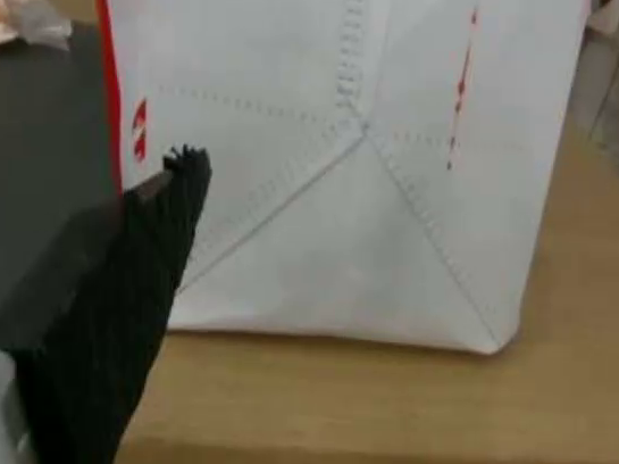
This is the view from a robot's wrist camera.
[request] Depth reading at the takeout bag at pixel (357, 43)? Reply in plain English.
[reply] In this image, the depth of the takeout bag at pixel (357, 43) is roughly 9.5 inches.
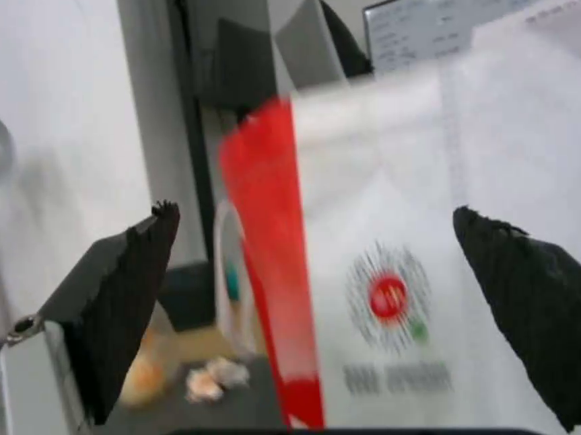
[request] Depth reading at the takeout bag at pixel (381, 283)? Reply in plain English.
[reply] In this image, the depth of the takeout bag at pixel (381, 283) is roughly 7.3 inches.
